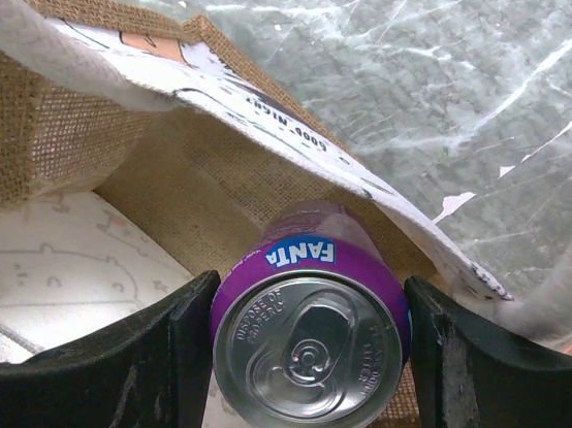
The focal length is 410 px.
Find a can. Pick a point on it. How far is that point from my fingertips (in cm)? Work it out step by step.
Where the fingertips would meet: pixel (323, 278), depth ≈ 14.9 cm
Can: pixel (311, 322), depth ≈ 11.3 cm
Ahead = object depth - fingertip depth = 11.3 - 14.9 = -3.6 cm
Right of the fingertips ≈ -0.3 cm
Down from the fingertips ≈ 0.8 cm
Distance = sqrt(ahead^2 + right^2 + down^2) = sqrt((-3.6)^2 + (-0.3)^2 + 0.8^2) = 3.7 cm
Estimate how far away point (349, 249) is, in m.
0.124
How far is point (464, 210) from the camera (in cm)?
25.7
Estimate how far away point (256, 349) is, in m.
0.114
